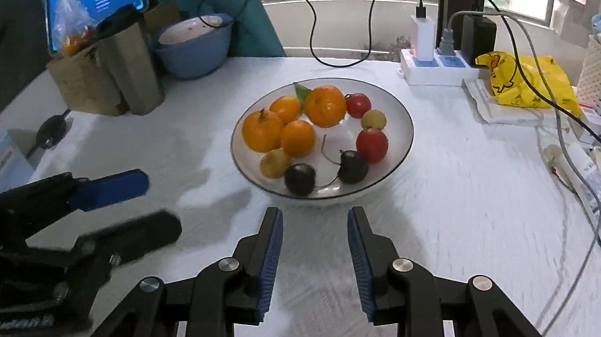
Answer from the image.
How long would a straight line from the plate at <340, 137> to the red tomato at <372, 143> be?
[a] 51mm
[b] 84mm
a
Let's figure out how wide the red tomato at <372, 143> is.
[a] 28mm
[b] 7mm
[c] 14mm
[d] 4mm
a
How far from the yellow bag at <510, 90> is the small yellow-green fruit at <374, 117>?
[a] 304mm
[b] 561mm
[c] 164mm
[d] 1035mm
c
